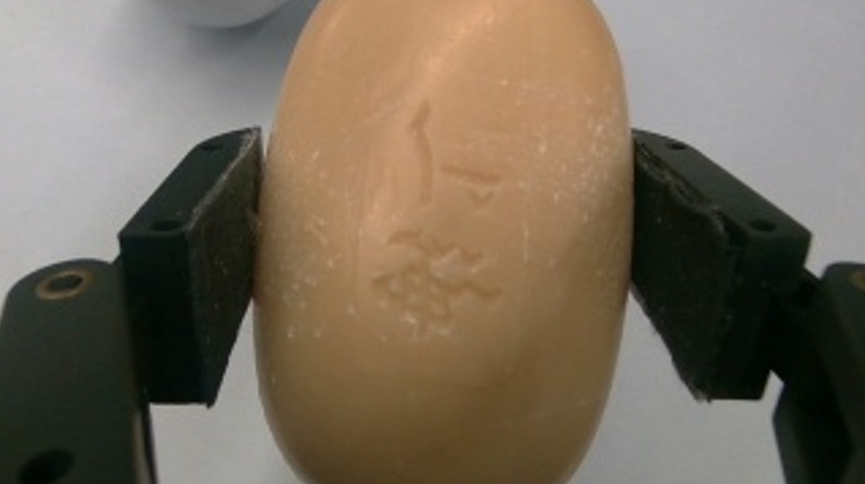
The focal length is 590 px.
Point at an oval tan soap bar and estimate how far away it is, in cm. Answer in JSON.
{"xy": [444, 197], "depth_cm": 8.1}
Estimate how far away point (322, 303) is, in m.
0.082
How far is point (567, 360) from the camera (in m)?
0.083
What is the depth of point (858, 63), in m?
0.217
